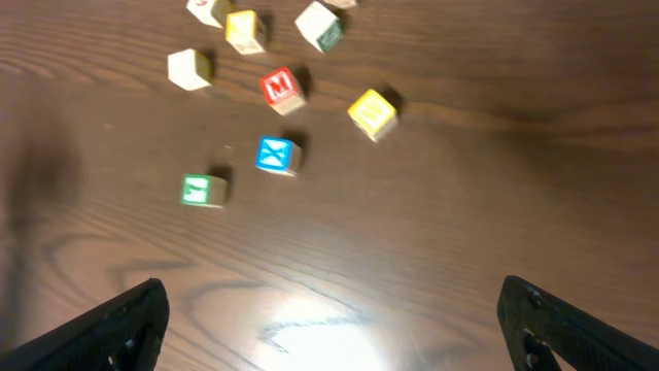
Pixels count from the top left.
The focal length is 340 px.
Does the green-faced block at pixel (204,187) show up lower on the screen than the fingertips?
No.
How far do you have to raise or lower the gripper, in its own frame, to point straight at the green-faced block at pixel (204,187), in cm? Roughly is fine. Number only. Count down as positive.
+7
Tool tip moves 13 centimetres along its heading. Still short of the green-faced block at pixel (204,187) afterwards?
Yes.
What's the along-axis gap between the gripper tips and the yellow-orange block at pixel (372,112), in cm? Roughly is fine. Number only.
22
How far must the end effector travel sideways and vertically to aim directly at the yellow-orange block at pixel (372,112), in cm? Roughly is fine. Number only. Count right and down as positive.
+4, -1
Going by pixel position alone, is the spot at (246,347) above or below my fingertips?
Below.
